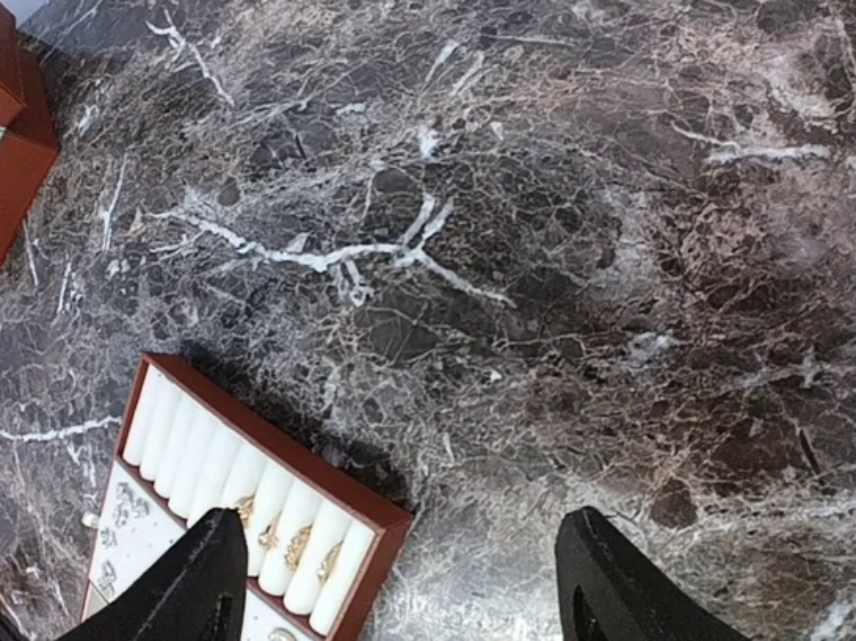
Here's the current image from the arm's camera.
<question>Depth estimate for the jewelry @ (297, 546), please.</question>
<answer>18.4 centimeters</answer>
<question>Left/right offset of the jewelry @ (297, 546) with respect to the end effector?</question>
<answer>left 4.0 centimeters</answer>
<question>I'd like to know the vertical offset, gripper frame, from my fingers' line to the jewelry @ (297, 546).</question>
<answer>down 8.8 centimeters</answer>
